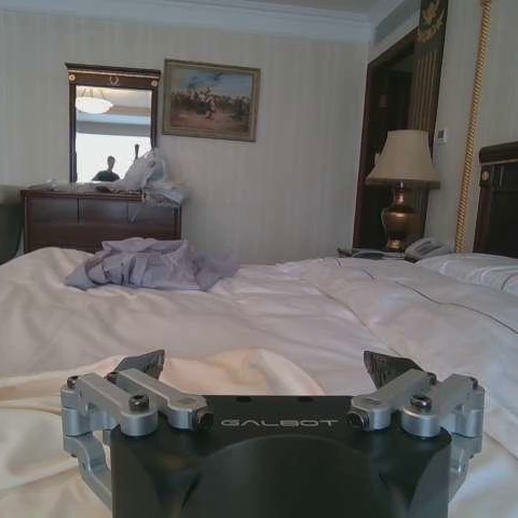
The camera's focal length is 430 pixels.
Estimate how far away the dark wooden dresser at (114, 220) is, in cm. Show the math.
Actual size ≈ 112.2 cm
Edge pixels: (25, 220), (180, 220)
Apparent size = 180 - 25 = 155 px
Distance from the camera = focal length × actual size / apparent size = 430 × 112.2 / 155 = 311.3 cm
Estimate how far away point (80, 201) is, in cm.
309.2
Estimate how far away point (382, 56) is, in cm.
338.9
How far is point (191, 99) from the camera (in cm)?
354.3
